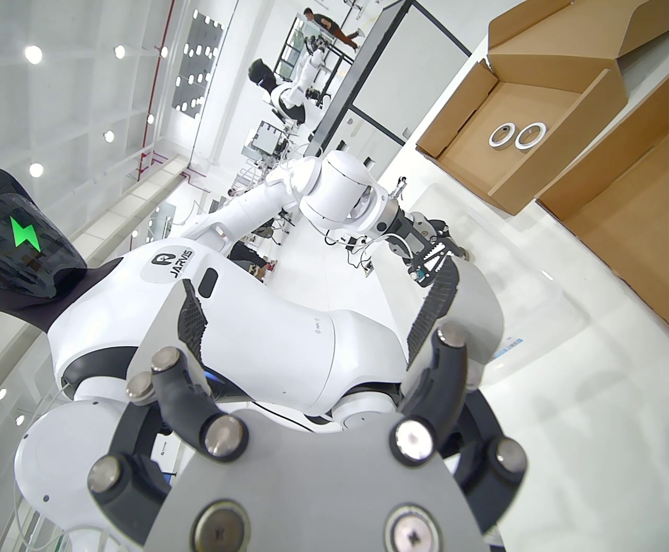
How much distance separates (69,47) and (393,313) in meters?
5.28

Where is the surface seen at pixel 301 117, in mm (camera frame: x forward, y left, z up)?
(2100, 156, 1261)

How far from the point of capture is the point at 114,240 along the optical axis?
4.77 m

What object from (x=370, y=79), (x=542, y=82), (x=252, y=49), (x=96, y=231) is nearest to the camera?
(x=542, y=82)

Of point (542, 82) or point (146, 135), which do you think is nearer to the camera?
point (542, 82)

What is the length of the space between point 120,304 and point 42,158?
5.24 meters

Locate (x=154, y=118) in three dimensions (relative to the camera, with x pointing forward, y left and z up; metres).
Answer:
(5.613, 3.753, 3.373)

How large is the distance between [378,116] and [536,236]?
0.81 m

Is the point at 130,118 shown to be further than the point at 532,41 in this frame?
Yes

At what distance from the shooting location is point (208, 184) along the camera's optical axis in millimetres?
6427

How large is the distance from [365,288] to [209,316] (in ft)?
5.10

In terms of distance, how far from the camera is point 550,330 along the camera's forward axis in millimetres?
288

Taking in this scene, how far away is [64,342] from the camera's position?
13.20 inches

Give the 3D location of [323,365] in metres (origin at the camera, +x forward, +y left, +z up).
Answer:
(0.467, -0.005, -0.184)

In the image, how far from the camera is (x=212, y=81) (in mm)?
5530

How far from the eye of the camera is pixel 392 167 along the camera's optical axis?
0.81 meters

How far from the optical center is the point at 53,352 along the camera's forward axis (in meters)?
0.34

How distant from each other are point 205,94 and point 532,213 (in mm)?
7225

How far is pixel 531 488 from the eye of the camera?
24.3cm

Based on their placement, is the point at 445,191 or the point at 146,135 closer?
the point at 445,191

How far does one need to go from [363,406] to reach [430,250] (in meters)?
0.35

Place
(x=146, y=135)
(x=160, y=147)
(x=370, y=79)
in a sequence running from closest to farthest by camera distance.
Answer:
(x=370, y=79) → (x=146, y=135) → (x=160, y=147)

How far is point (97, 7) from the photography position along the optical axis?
308.2cm
